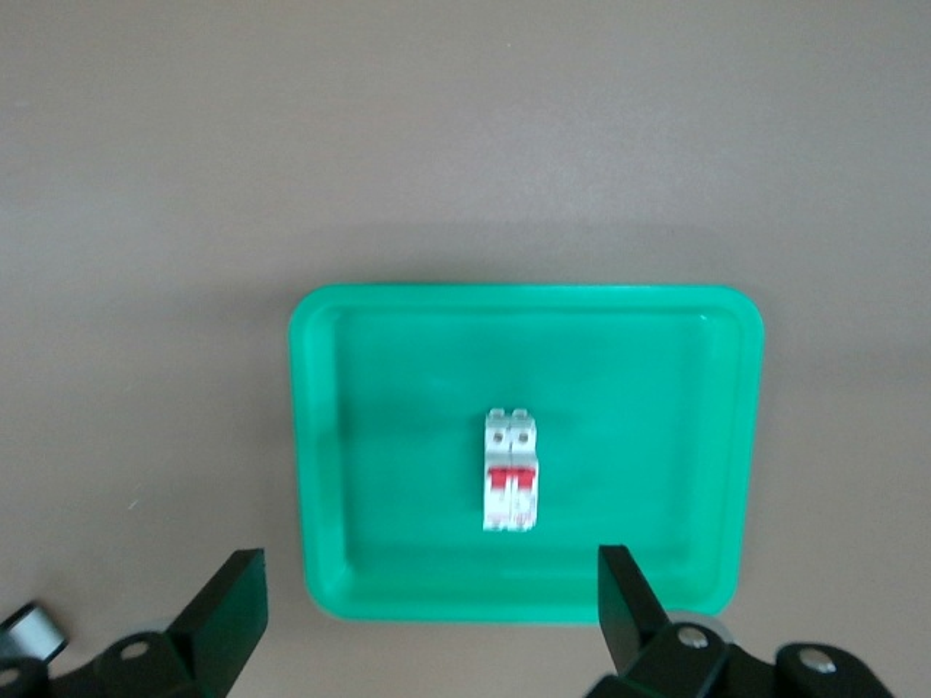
(1) The green tray — how wide is it in reality?
Solution: 334 mm.
(2) When you look at this picture and think about how far things are from the camera, which would you say is nearer, the breaker or the green tray?
Solution: The breaker.
(3) Quick check: how far is the green tray at (x=336, y=438) from the breaker at (x=511, y=467)?
Solution: 146 mm.
